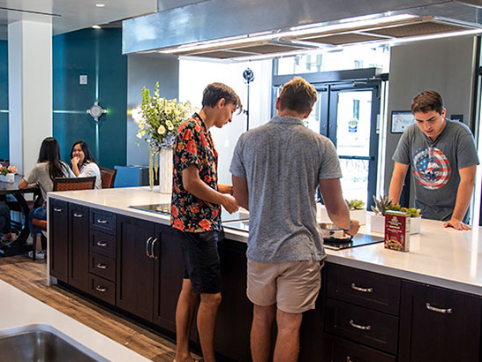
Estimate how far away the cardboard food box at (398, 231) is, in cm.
271.5
